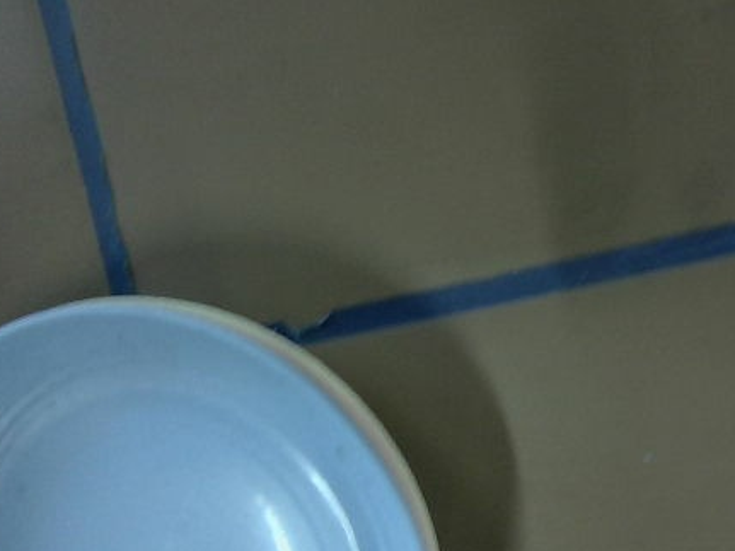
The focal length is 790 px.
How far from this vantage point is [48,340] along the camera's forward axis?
0.876 ft

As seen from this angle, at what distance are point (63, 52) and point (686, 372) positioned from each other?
0.25m

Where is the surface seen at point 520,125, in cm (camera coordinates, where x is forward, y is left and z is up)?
(27.0, -5.2, 5.1)

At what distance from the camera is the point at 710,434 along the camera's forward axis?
263mm

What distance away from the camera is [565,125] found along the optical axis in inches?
10.52

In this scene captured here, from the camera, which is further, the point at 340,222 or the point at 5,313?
the point at 5,313

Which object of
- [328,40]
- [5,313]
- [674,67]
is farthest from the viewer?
[5,313]

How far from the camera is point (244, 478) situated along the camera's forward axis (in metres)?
0.28

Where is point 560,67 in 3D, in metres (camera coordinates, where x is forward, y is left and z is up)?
(0.267, -0.065, 0.070)

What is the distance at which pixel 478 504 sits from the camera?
0.918ft

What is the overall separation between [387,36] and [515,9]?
44 mm

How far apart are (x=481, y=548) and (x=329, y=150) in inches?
5.99

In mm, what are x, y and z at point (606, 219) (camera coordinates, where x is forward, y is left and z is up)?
(266, -81, 19)

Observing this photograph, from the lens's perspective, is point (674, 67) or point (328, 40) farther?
point (328, 40)

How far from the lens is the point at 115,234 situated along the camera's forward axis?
0.981ft

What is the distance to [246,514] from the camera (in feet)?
0.94

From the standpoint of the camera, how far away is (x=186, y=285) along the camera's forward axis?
0.29 metres

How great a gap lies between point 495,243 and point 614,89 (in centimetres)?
6.5

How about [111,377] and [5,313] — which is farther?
[5,313]

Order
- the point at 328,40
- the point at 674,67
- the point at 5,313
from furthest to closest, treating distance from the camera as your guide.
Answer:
the point at 5,313 > the point at 328,40 > the point at 674,67

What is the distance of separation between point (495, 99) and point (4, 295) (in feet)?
0.64

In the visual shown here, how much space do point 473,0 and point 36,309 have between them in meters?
0.19

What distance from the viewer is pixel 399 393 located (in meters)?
0.28
